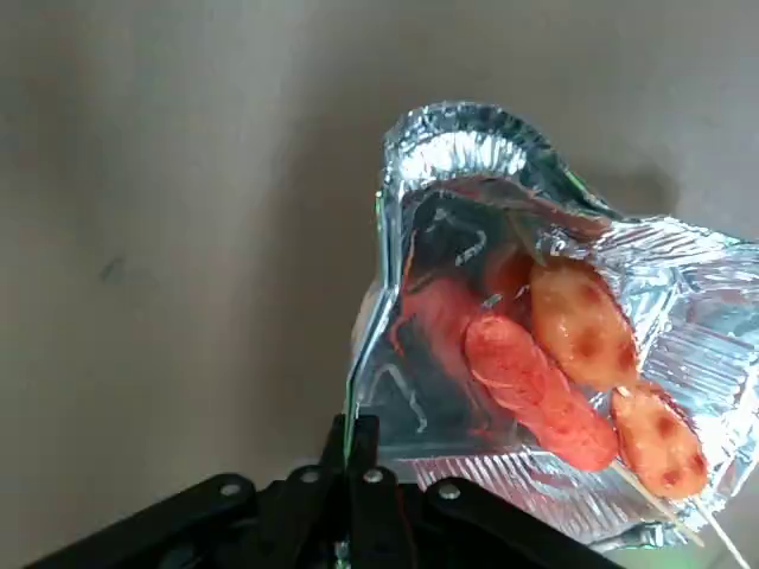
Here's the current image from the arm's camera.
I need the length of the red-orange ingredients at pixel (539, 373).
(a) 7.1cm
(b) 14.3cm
(a) 7.1cm

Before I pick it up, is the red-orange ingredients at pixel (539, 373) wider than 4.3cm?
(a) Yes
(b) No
(b) No

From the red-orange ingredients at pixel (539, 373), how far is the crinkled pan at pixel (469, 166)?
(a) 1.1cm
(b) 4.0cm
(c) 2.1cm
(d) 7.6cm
(d) 7.6cm

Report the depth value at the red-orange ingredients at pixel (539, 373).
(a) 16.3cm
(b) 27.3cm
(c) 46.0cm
(a) 16.3cm

